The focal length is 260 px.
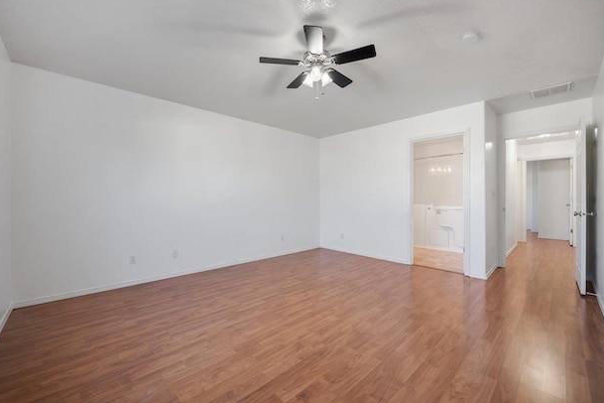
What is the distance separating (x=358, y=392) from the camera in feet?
5.30

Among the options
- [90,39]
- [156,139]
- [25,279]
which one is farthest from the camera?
[156,139]

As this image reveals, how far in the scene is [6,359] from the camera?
1.89 m

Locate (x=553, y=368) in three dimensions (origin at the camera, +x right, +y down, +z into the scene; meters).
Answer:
(1.76, 1.17, 1.86)

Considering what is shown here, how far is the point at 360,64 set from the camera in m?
2.70

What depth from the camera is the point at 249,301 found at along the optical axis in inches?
119

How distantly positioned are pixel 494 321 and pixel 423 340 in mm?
916

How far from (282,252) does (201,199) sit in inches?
80.6

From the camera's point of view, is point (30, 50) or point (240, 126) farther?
point (240, 126)

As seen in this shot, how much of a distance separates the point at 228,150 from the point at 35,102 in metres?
2.43

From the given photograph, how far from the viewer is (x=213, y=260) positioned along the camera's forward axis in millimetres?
4338

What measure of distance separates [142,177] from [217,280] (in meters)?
1.82

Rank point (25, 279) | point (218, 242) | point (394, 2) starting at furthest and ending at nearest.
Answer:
point (218, 242), point (25, 279), point (394, 2)

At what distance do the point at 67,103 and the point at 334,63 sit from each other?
321 centimetres

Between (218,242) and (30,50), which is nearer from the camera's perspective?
(30,50)

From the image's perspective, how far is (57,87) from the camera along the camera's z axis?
9.68 feet

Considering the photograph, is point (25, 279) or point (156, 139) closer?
point (25, 279)

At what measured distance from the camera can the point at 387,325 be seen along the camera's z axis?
96.7 inches

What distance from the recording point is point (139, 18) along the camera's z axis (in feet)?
6.54

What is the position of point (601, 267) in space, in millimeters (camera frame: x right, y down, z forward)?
(3239, 711, 2871)

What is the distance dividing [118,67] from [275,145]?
2929 mm

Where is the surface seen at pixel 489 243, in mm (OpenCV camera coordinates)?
(2851, 639, 3996)

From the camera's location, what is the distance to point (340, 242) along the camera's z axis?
5.80m
